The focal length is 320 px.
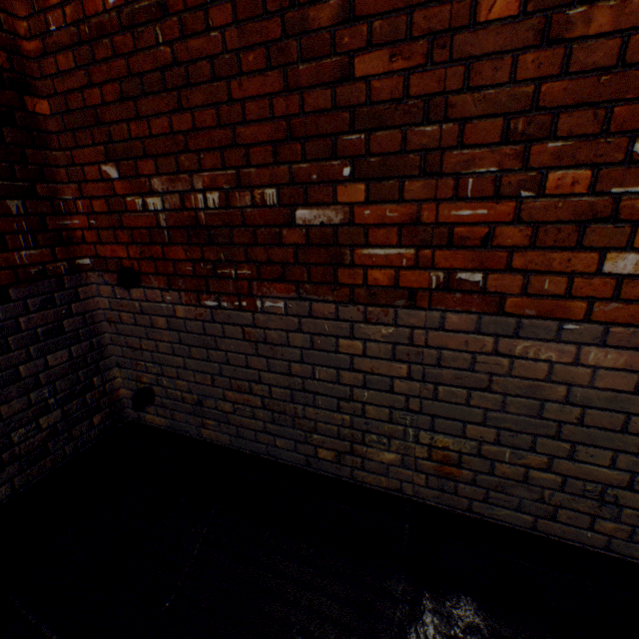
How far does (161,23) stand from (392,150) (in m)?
1.34

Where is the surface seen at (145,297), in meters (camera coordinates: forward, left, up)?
(2.24, 1.22, 0.16)

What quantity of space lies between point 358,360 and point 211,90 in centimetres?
159

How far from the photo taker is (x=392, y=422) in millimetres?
1824

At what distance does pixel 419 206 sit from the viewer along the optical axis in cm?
142

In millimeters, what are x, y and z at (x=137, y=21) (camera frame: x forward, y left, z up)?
(1629, 929, 1519)

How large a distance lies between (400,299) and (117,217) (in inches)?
74.6

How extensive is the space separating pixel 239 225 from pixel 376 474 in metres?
1.71

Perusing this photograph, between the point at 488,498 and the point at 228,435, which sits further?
the point at 228,435

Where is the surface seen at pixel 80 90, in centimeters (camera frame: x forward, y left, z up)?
(189, 142, 136)

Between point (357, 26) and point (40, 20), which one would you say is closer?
point (357, 26)

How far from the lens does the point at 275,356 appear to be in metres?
1.99

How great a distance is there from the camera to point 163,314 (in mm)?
2229

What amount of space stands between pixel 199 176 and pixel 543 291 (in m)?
1.81

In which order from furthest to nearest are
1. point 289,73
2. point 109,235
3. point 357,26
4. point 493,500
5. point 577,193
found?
point 109,235, point 493,500, point 289,73, point 357,26, point 577,193

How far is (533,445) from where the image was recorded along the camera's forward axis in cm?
157

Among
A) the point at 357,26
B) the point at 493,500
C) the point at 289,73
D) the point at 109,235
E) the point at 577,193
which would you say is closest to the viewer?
the point at 577,193

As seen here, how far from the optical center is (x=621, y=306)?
1268 millimetres

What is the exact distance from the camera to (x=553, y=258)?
4.26ft

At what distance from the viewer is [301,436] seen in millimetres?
2117

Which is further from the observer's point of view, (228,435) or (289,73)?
(228,435)

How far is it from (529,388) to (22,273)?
294cm

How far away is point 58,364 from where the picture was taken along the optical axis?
2.23 meters
